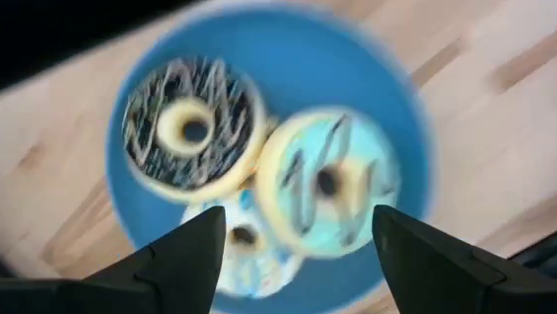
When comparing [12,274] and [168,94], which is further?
[12,274]

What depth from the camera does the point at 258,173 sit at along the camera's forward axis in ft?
0.574

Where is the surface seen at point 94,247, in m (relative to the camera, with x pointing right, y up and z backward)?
(-0.152, -0.075, -0.257)

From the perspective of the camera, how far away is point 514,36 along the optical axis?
189 mm

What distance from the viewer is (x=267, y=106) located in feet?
0.676

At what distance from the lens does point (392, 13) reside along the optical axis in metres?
0.192

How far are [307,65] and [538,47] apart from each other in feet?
0.442

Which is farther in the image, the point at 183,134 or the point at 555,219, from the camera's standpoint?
the point at 555,219

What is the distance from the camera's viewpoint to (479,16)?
0.617 ft

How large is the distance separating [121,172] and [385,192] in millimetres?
166

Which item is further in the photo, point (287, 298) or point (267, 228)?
point (287, 298)

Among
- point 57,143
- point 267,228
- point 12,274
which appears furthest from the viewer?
point 12,274

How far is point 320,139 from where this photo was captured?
0.563 feet

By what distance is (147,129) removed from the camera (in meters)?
0.178

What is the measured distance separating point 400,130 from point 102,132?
20.5 centimetres

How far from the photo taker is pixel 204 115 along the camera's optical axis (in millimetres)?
176

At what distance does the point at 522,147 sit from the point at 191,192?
20.5cm

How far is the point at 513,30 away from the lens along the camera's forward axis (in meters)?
0.188

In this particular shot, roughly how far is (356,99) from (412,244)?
0.417ft

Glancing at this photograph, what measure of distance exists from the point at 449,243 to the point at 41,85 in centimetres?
27.0

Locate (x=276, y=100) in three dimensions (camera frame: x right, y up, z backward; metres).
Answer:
(-0.001, 0.036, -0.204)

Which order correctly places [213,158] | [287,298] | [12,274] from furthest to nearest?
[12,274], [287,298], [213,158]

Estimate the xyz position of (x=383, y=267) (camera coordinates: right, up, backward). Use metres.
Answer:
(0.032, -0.034, -0.097)
